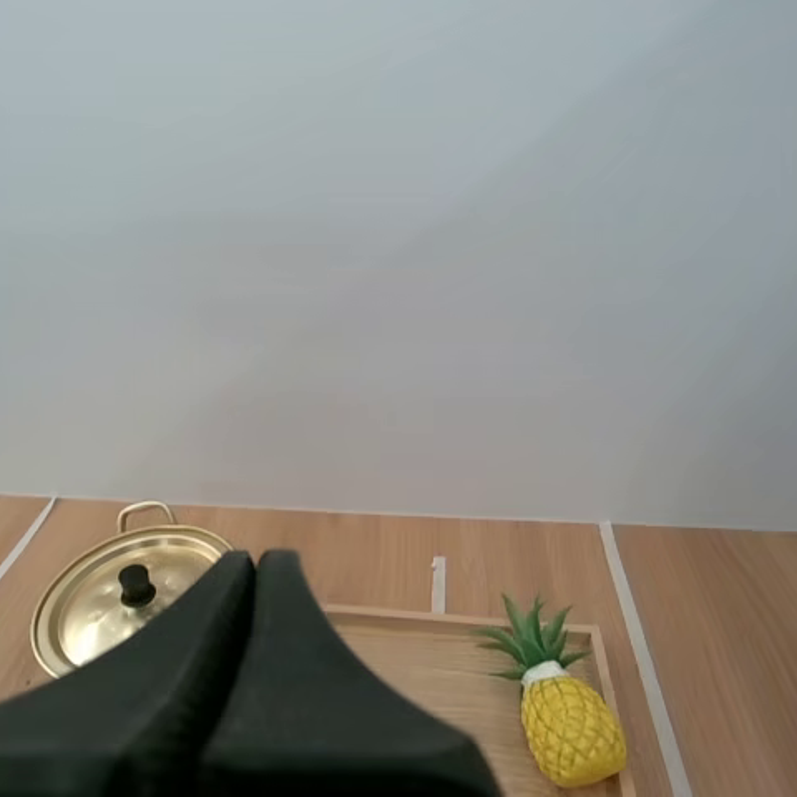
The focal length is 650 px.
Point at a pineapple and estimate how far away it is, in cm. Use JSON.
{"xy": [568, 723], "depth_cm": 40.8}
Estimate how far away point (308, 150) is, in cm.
50.1
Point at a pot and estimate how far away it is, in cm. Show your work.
Position in the image: (130, 606)
Edge pixels: (38, 660), (181, 525)
Apparent size = sqrt((181 - 38)**2 + (660 - 525)**2) = 197 px
Real size ~ 15.9 cm
Depth = focal length * real size / apparent size = 650 * 15.9 / 197 = 52.5 cm
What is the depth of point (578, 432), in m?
0.599
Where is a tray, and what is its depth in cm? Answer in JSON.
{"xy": [445, 658], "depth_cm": 52.1}
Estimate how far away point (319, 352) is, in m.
0.600
